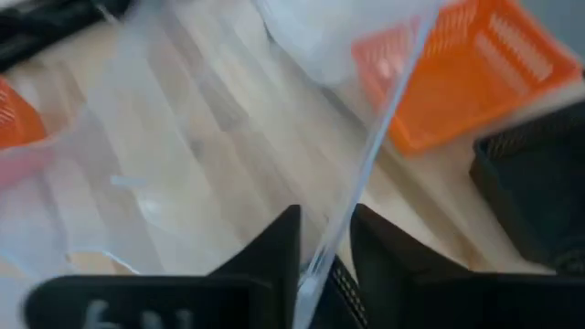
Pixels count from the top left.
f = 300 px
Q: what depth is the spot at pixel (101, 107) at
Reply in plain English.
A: In camera coordinates, the spot at pixel (101, 107) has a depth of 409 mm.
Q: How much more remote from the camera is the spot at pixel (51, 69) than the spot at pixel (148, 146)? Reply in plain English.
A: The spot at pixel (51, 69) sits deeper in the scene than the spot at pixel (148, 146), by 68 mm.
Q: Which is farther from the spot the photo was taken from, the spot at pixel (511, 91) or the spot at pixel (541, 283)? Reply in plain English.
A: Of the two, the spot at pixel (511, 91) and the spot at pixel (541, 283), the farther is the spot at pixel (511, 91).
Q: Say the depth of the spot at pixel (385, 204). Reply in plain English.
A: The depth of the spot at pixel (385, 204) is 317 mm.
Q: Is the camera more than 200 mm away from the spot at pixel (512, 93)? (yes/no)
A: Yes
